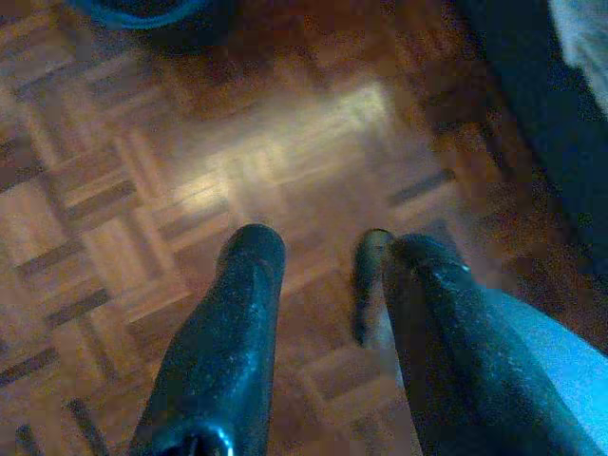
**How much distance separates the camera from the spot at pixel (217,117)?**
63.8 centimeters.

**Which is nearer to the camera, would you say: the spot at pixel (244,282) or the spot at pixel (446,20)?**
The spot at pixel (244,282).

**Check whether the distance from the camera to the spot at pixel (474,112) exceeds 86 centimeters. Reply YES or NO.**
NO.

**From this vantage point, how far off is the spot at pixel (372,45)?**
62.8 centimeters.

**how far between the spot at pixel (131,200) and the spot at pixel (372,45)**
47.4 centimeters.

